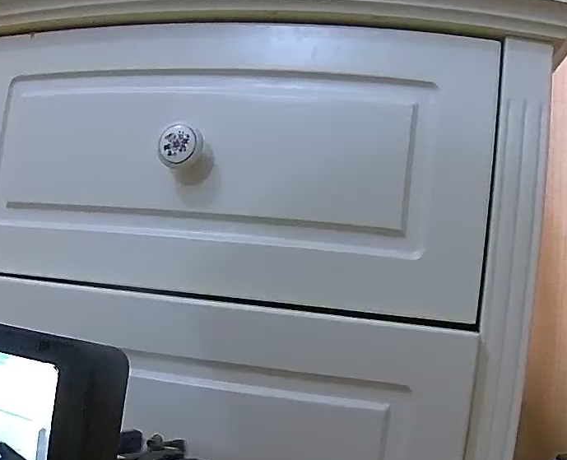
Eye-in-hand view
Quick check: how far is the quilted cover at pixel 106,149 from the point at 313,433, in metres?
No quilted cover visible
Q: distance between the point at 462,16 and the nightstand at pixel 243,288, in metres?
0.229 m
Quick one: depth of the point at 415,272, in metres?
0.378 m
